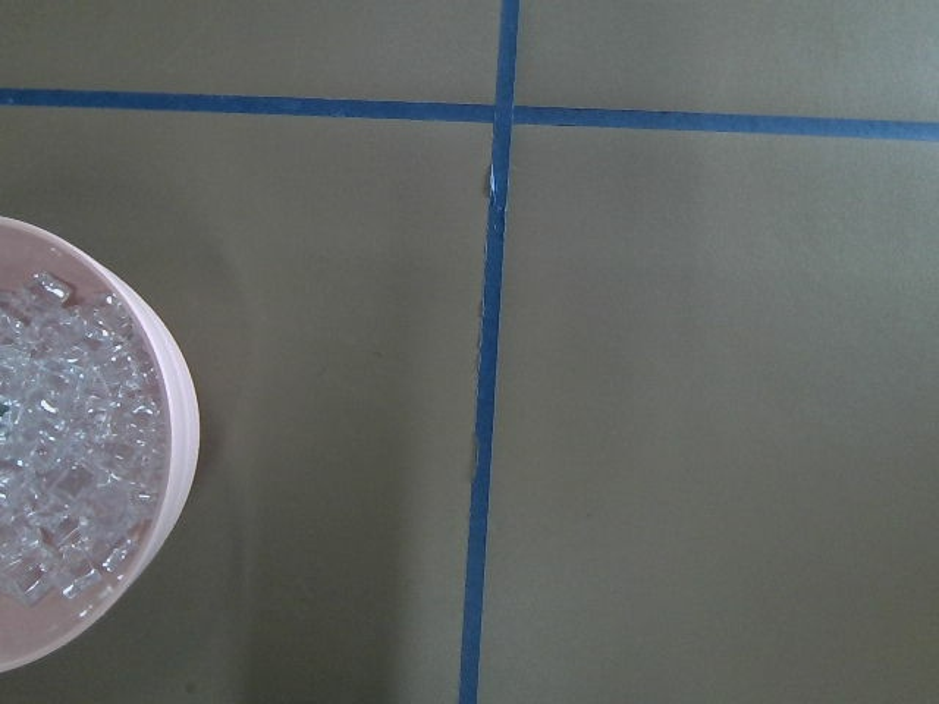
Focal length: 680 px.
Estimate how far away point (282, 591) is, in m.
0.38
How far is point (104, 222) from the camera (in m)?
0.39
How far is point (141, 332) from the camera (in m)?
0.29
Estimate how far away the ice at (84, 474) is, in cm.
34.4
